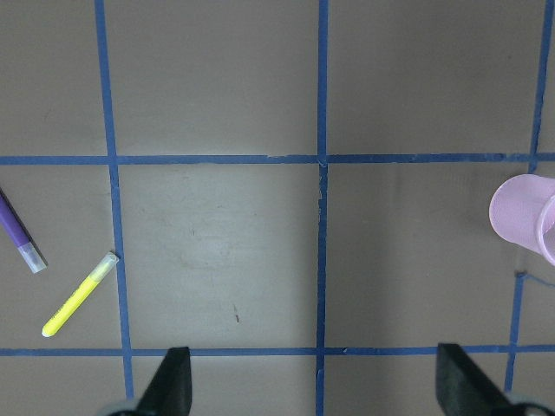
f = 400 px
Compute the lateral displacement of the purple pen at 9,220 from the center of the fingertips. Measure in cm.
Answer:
Just about 32.9 cm to the left.
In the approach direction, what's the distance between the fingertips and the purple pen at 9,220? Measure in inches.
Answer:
12.0 in forward.
